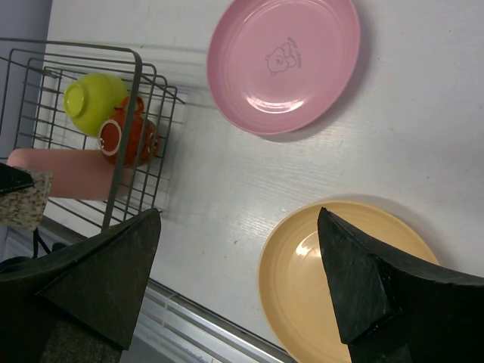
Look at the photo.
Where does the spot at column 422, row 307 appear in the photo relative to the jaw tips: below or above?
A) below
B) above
A
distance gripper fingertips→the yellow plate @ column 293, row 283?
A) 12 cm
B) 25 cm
B
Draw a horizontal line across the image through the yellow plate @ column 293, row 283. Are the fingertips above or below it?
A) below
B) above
B
